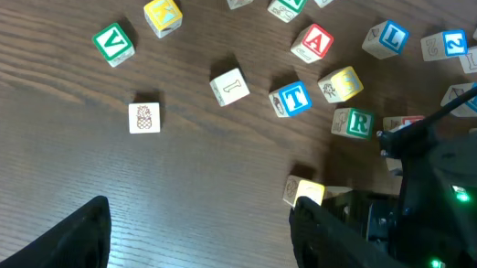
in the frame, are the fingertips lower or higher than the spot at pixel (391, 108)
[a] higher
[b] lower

[b]

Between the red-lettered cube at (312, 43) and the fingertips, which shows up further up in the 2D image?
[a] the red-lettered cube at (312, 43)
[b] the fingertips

[a]

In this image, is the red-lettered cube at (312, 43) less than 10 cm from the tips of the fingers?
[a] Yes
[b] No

[b]

